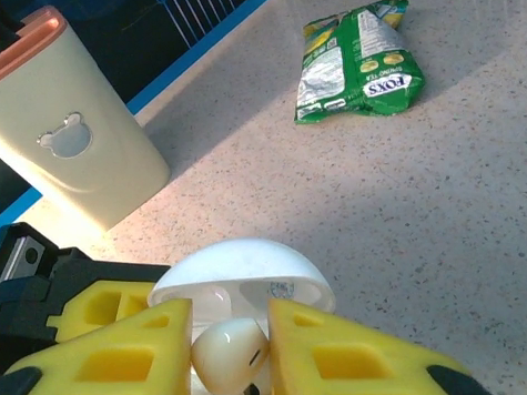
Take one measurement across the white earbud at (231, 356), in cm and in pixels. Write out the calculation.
Actual size ~ 1.5 cm
Endpoints: (213, 324), (249, 386)
Size in the image = sqrt((249 - 213)**2 + (386 - 324)**2) = 72 px
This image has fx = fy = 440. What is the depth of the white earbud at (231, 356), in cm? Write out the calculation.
Depth = focal length * actual size / size in the image = 440 * 1.5 / 72 = 9.2 cm
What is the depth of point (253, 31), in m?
0.660
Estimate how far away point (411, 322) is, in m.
0.281
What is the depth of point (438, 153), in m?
0.361
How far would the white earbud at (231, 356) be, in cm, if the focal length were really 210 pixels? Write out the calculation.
Depth = focal length * actual size / size in the image = 210 * 1.5 / 72 = 4.4 cm
